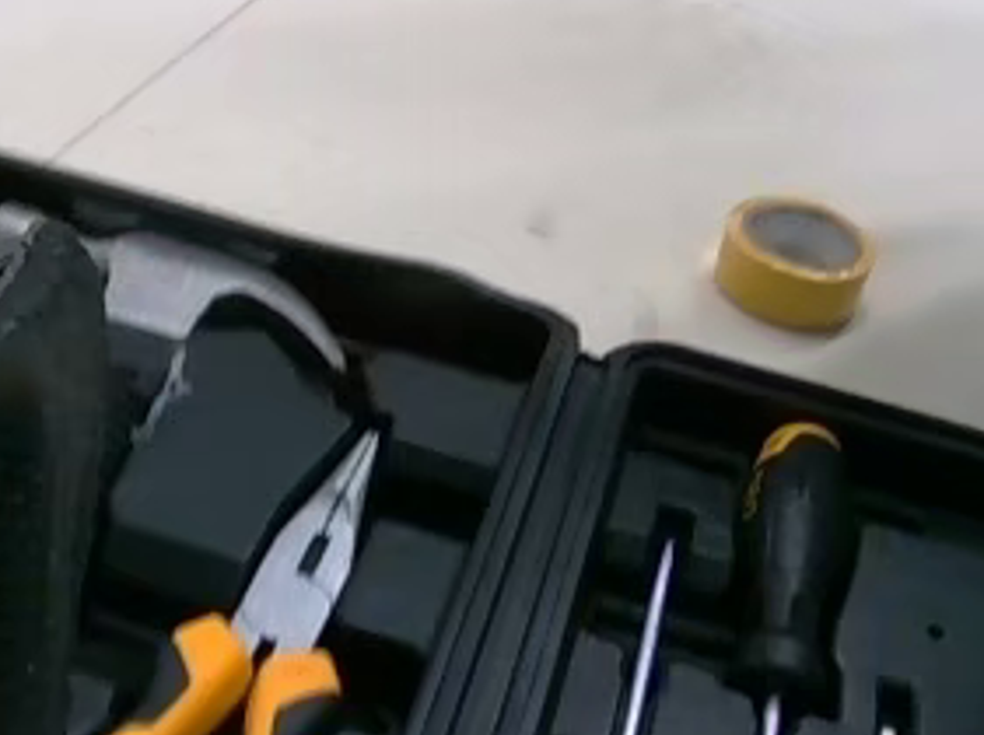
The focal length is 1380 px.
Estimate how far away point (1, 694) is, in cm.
7.2
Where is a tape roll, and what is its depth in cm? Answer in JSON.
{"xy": [796, 257], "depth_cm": 42.9}
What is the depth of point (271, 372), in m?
0.323
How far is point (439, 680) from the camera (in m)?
0.259
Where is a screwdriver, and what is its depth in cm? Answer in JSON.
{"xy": [796, 533], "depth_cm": 30.0}
